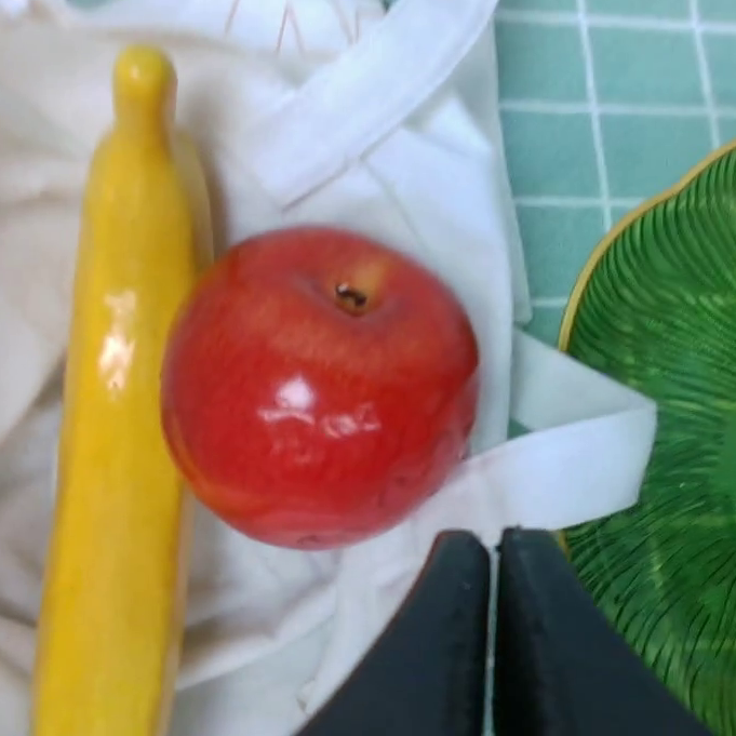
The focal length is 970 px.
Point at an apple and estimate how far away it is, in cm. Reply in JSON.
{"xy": [321, 350], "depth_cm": 21.1}
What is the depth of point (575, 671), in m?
0.082
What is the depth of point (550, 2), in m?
0.384
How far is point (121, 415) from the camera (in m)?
0.235
